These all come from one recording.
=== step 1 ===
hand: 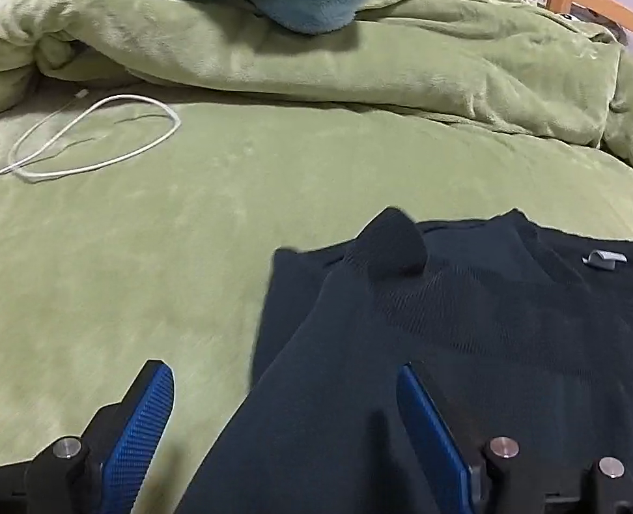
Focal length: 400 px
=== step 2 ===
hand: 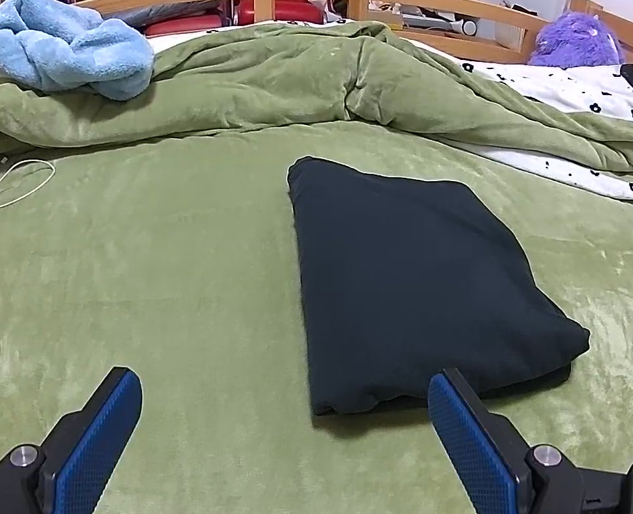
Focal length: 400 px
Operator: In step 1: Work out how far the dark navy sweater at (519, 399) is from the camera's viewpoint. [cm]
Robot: The depth of the dark navy sweater at (519, 399) is 16.7 centimeters.
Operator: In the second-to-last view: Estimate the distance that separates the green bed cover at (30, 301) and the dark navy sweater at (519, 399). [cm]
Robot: The actual distance between the green bed cover at (30, 301) and the dark navy sweater at (519, 399) is close to 27.8 centimeters.
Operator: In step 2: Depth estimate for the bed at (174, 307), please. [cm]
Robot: The bed at (174, 307) has a depth from the camera of 39.5 centimeters.
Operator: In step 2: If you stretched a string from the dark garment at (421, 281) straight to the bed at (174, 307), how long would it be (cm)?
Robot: Measured point to point, the dark garment at (421, 281) and the bed at (174, 307) are 24.7 centimeters apart.
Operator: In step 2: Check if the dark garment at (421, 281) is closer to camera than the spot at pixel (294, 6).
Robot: Yep.
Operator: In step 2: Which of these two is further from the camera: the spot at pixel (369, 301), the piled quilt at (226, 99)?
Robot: Of the spot at pixel (369, 301) and the piled quilt at (226, 99), the one with the larger depth is the piled quilt at (226, 99).
